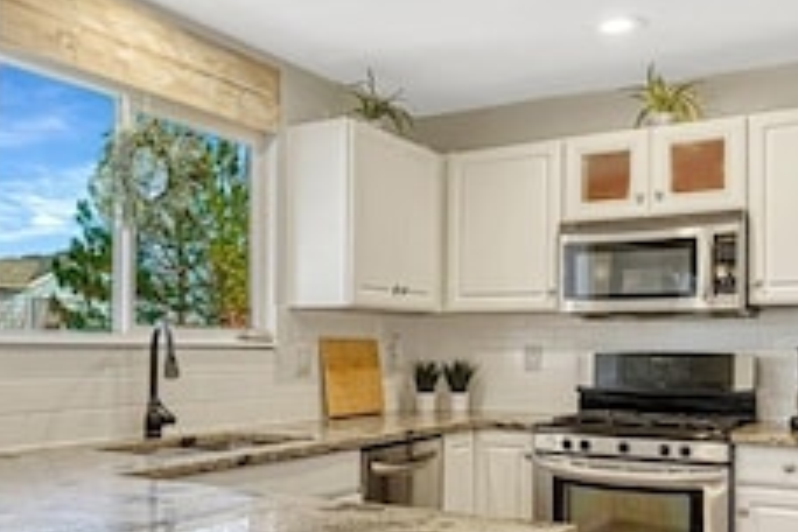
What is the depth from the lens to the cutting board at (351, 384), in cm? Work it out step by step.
Edges: (351, 337), (351, 420)
Real size across the view ≈ 38.7 cm
Size in pixels = 420 - 337 = 83 px
Focal length ≈ 960 px
Depth = focal length · real size / size in pixels = 960 · 38.7 / 83 = 447.6 cm
